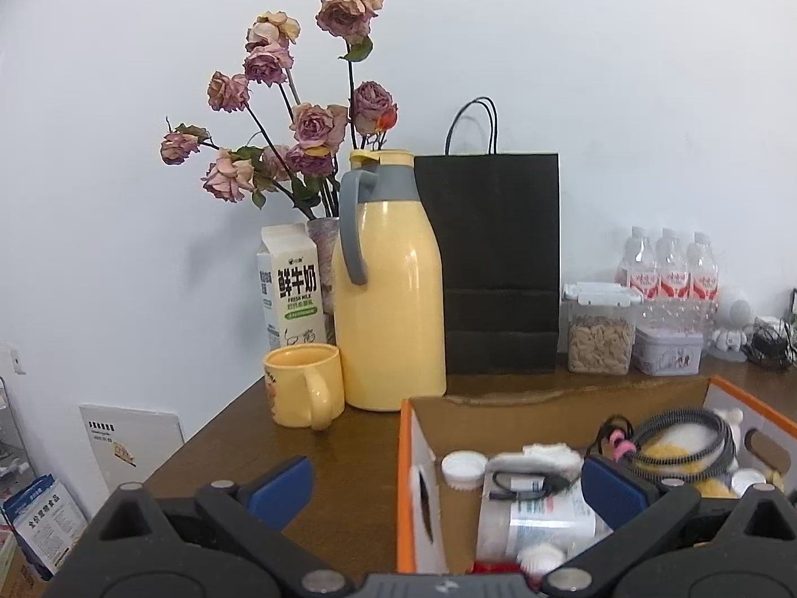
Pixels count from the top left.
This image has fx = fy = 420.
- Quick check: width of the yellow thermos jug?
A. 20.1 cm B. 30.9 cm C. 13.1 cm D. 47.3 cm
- C. 13.1 cm
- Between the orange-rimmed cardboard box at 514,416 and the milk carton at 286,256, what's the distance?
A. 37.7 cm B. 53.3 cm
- A. 37.7 cm
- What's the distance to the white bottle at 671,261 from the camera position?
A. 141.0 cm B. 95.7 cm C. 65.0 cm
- C. 65.0 cm
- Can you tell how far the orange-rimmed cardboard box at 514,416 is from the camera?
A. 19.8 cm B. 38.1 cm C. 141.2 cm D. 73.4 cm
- B. 38.1 cm
